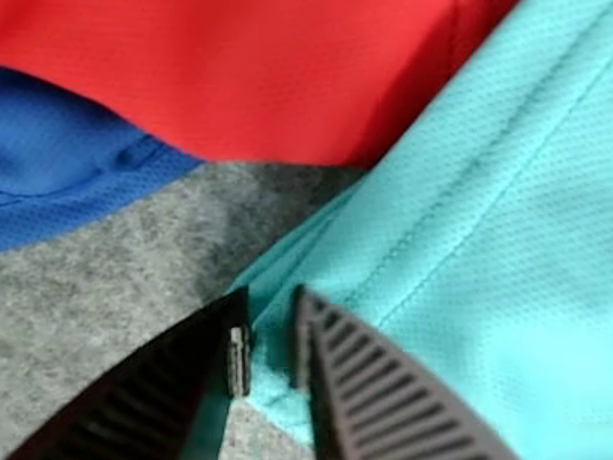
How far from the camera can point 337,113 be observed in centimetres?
12.0

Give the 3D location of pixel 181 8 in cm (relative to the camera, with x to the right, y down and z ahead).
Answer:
(-2.1, -3.7, 11.1)

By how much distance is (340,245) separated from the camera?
0.431 feet

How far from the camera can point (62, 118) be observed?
11.8 cm

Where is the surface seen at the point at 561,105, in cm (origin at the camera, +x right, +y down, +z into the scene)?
(4.3, -2.1, 11.7)

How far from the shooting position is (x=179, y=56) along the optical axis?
0.369 feet

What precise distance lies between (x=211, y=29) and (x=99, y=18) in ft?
0.060

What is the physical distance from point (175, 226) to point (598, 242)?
8.0 centimetres

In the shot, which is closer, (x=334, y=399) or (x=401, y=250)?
(x=334, y=399)

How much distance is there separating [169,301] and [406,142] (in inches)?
2.44

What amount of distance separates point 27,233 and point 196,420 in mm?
58

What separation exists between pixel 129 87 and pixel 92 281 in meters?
0.047

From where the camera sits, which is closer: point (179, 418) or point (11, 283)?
point (179, 418)

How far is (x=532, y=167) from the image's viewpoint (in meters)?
0.123

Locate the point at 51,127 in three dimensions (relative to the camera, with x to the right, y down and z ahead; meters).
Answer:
(-0.045, -0.018, 0.118)

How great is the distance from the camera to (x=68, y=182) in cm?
12.4

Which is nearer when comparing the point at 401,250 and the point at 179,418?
the point at 179,418

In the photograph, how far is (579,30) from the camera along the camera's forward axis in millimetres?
113

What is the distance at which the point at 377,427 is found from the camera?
0.094m

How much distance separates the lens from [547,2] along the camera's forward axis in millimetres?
110

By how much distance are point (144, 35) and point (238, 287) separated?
51 millimetres
